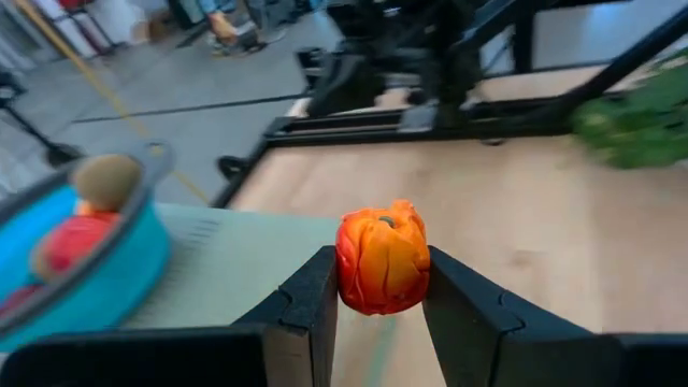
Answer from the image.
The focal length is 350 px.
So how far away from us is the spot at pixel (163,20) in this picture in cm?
574 centimeters
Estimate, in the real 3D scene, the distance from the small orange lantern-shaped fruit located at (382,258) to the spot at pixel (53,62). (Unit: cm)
799 centimeters
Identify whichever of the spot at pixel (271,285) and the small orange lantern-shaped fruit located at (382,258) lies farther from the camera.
the spot at pixel (271,285)
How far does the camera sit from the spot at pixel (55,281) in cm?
21 centimeters
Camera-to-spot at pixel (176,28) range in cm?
583 centimeters
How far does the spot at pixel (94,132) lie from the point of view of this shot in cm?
406 centimeters
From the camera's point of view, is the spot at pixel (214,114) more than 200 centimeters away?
yes
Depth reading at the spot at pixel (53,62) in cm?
587 centimeters
